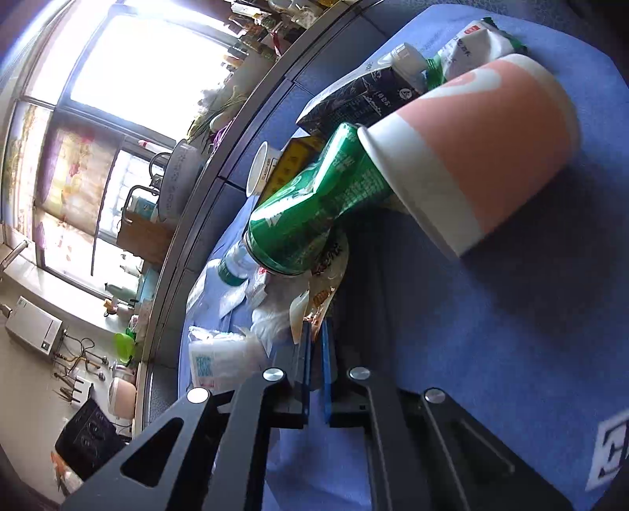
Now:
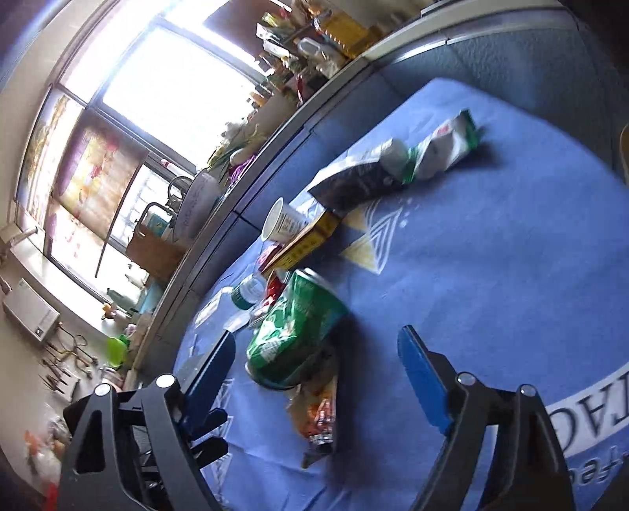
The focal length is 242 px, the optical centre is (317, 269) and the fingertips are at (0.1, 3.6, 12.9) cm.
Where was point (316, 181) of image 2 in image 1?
[307, 110]
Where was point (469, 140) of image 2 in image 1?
[510, 40]
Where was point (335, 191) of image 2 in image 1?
[334, 116]
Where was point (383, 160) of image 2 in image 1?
[397, 65]
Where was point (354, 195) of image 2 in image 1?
[361, 119]
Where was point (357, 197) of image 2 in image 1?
[365, 121]
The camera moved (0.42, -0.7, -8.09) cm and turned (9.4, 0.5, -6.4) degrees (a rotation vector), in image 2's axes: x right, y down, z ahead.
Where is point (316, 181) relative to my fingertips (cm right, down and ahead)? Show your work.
Same point in image 1: (307, 110)
Lens distortion: too large to triangulate
Depth by eye ≈ 30.8 cm
Right of the camera ≈ -0.2 cm
Down from the camera ≈ -11.7 cm
Offset = (right, down, depth) - fingertips = (-0.2, -11.7, 30.8) - (0.1, 3.6, 12.9) = (-0.3, -15.3, 17.9) cm
Is that point where the fingertips would close? no
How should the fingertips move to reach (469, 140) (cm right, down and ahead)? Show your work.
Same point in image 1: (510, 40)
Lens distortion: too large to triangulate
Depth by eye ≈ 16.0 cm
Right of the camera ≈ 13.4 cm
Down from the camera ≈ -11.3 cm
Offset = (right, down, depth) - fingertips = (13.4, -11.3, 16.0) - (0.1, 3.6, 12.9) = (13.3, -14.9, 3.1) cm
Is that point where the fingertips would close? no
